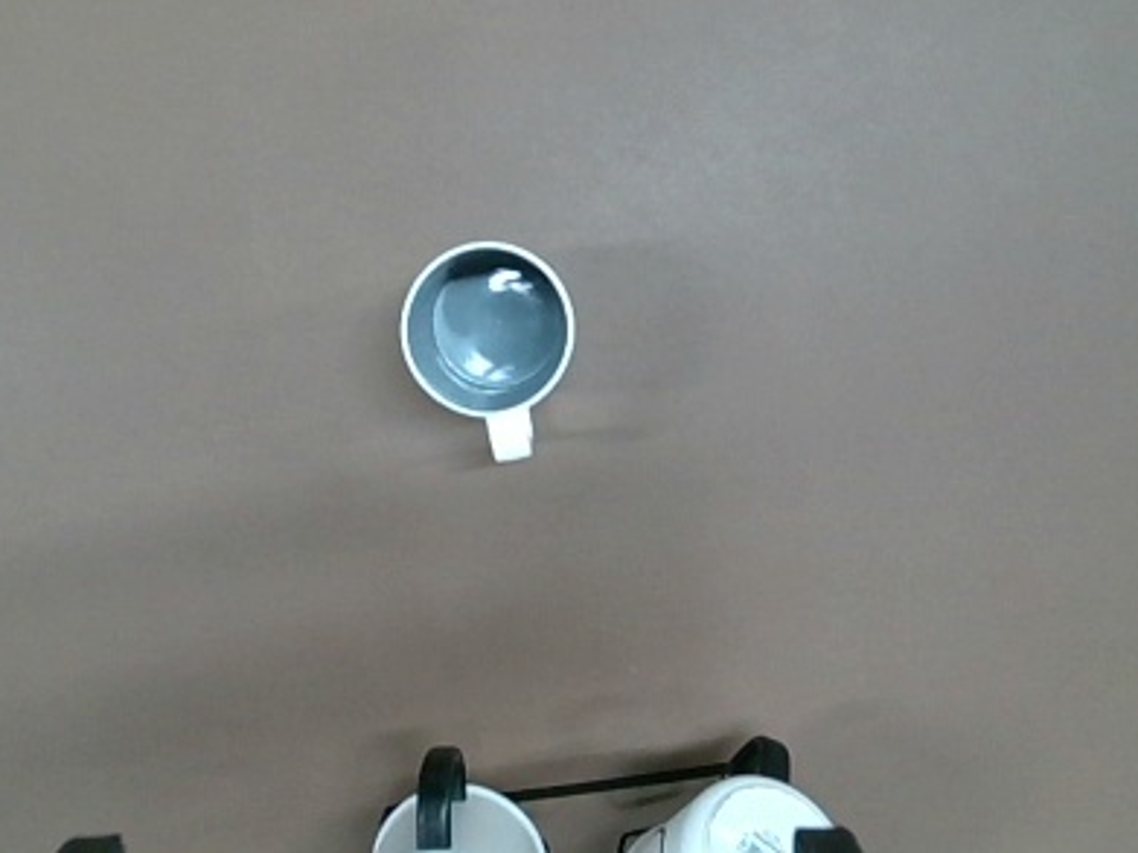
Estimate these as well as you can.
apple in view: no
